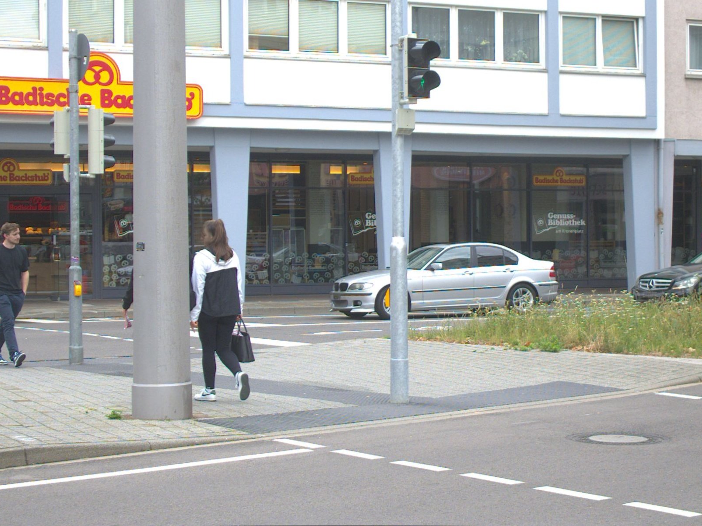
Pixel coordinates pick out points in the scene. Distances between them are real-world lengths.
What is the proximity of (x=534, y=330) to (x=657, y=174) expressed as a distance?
18.0m

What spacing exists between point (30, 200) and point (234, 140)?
10.5m

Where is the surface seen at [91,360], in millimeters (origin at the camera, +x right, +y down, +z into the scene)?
(-3223, 1196, 18638)

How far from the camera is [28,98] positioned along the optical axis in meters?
30.0

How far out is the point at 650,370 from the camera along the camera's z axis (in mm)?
15849

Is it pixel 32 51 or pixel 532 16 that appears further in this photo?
pixel 532 16

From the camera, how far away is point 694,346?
673 inches

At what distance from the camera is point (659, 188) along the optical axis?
36.5 m

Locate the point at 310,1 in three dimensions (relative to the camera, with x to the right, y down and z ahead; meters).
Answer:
(-0.88, -5.65, 32.66)

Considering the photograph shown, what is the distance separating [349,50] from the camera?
33.1 meters

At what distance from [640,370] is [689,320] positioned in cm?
225

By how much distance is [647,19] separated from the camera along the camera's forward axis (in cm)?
3607

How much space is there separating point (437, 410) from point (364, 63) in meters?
20.4

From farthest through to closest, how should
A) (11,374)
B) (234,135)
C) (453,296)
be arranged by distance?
(234,135) > (453,296) > (11,374)

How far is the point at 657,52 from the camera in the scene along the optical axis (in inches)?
1419

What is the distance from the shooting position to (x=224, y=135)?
106 ft

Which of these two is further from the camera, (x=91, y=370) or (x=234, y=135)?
(x=234, y=135)

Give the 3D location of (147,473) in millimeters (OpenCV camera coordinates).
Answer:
(-1345, 1383, 9936)

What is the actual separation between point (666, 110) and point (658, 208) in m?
2.36

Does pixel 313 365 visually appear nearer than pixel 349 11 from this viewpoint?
Yes

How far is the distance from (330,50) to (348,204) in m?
11.0

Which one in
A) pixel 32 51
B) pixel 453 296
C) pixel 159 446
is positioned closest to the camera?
pixel 159 446

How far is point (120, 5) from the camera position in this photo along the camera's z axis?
102 feet
